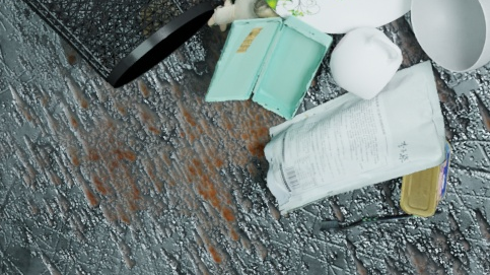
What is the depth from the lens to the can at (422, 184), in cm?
126.2
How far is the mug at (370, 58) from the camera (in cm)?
121.0
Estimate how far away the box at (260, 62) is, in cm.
124.4
